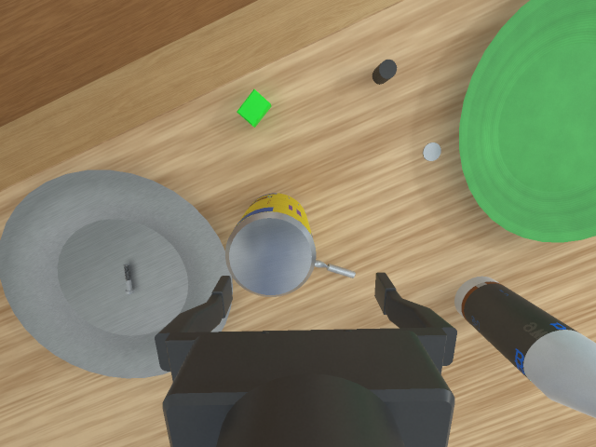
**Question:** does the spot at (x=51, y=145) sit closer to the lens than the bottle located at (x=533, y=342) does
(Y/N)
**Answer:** N

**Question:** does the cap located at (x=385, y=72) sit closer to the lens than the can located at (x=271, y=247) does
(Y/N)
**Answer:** N

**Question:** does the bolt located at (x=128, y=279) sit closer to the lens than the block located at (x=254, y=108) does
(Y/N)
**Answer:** N

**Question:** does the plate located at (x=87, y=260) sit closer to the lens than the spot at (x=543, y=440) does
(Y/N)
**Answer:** Y

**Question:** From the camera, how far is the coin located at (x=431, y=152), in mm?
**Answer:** Roughly 314 mm.

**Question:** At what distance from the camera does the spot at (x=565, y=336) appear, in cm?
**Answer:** Close to 24.2 cm.

